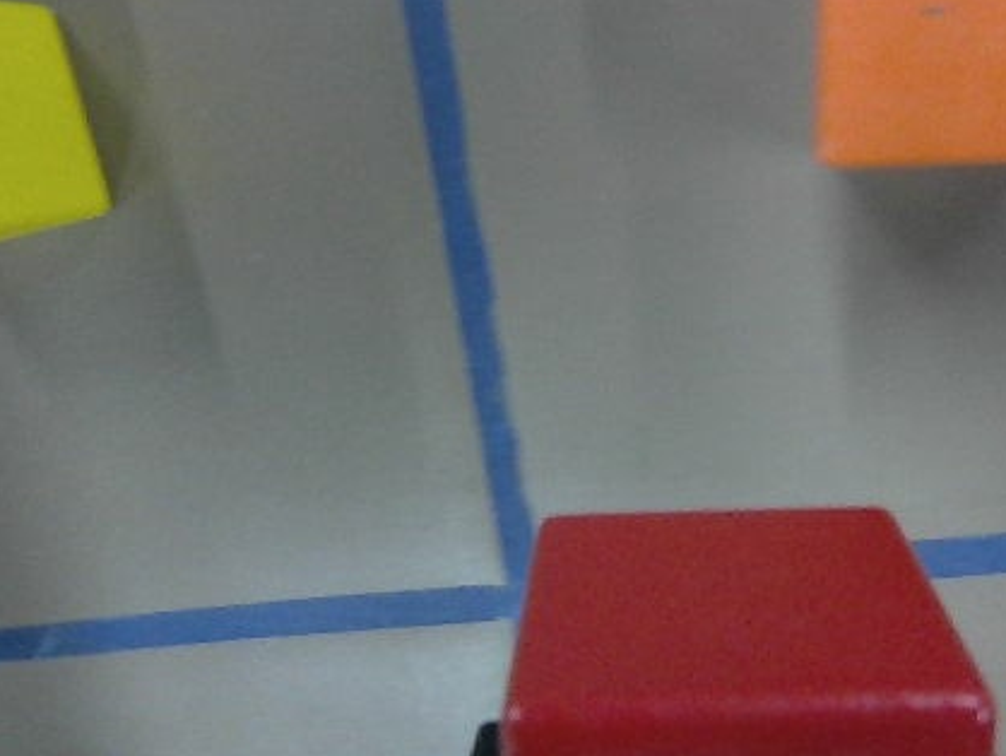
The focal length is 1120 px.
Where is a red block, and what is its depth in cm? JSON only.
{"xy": [749, 728], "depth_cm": 11.2}
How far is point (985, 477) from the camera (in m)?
0.252
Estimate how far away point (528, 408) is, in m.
0.266
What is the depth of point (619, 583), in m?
0.133
